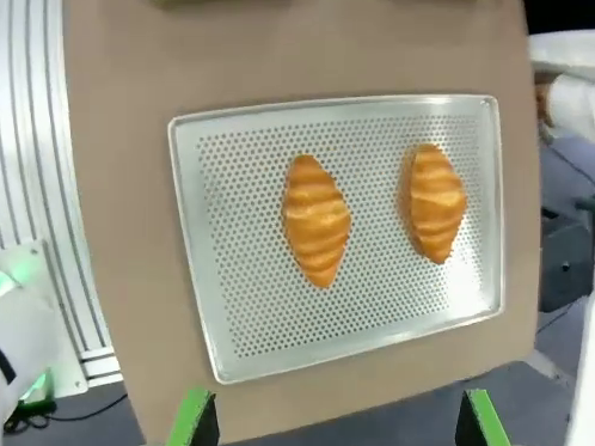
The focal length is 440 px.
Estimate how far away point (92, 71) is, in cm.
37.7
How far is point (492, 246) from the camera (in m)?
0.58
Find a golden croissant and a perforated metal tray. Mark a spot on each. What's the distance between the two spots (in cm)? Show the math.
Golden croissant: pixel (318, 220), depth ≈ 44.8 cm
Perforated metal tray: pixel (268, 322), depth ≈ 50.7 cm
Difference across the image ≈ 12.8 cm
Depth difference = 50.7 − 44.8 = 5.9 cm
Total distance = √(difference across the image² + depth difference²) = √(12.8² + 5.9²) = 14.1 cm
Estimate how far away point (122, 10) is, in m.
0.37
